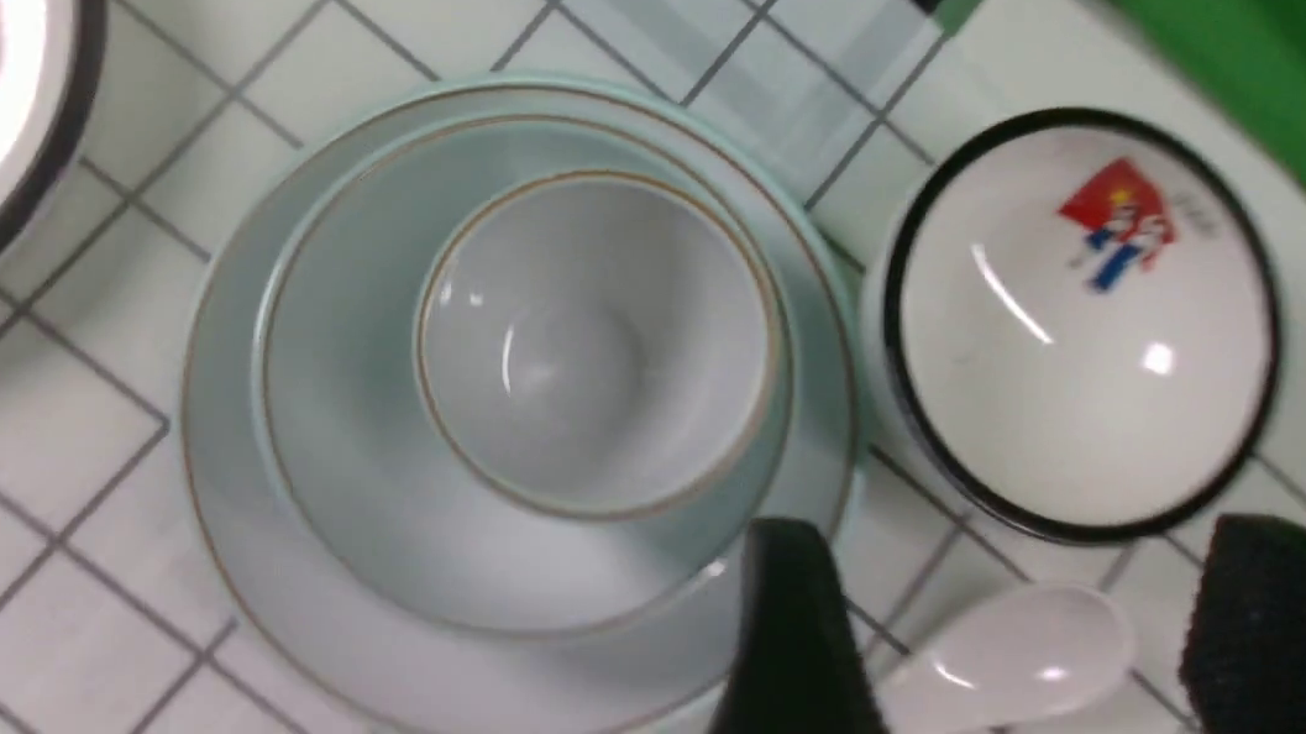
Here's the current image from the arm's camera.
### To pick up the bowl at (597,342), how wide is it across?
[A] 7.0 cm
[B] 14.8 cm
[A] 7.0 cm

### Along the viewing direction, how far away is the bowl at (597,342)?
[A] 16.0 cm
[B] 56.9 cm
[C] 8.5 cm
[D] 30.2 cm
[D] 30.2 cm

